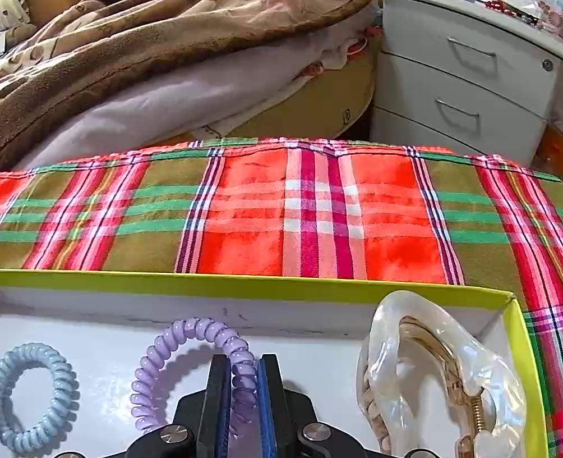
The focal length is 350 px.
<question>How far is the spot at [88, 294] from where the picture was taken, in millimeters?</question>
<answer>Approximately 133 millimeters.</answer>
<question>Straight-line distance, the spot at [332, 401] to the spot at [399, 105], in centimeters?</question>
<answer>Roughly 73.4 centimeters.</answer>
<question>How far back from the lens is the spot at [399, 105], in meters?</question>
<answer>About 0.716 meters from the camera.</answer>
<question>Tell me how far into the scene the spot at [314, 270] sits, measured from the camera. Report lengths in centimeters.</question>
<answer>Roughly 15.9 centimeters from the viewpoint.</answer>
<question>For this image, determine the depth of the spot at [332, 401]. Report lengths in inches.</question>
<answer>Around 4.7 inches.</answer>
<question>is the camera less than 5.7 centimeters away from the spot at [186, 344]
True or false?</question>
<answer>False.</answer>
